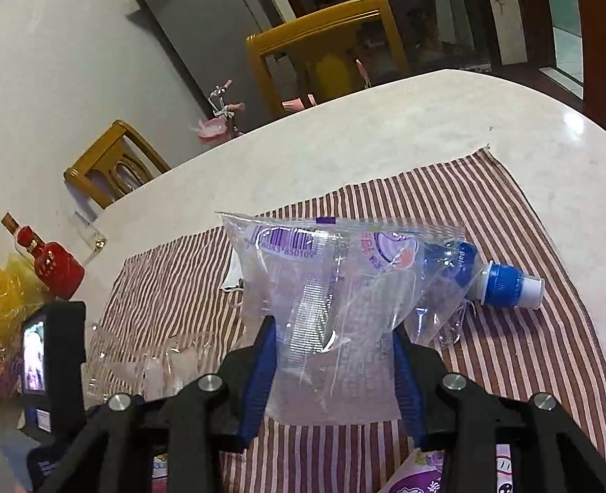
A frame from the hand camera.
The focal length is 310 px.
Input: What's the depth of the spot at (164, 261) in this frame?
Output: 45.3 centimetres
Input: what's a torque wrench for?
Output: It tightens a bolt or nut to a specific torque so it isn't too loose or too tight.
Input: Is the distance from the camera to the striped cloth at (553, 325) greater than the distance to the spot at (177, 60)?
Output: No
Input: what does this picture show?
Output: A gripper with blue fingertips holding a clear plastic bag above a striped cloth on a table.
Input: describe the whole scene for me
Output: Two black gripper arms with blue fingertips are holding a clear plastic bag with purple printing over a pale table. A striped cloth lies on the table, with clear plastic items and a blue-capped bottle around the bag. Wooden chairs stand around the far side of the table, and a red bottle is off to the left.
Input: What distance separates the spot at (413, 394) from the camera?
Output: 7.2 centimetres
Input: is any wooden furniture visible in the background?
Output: Yes, wooden chairs.
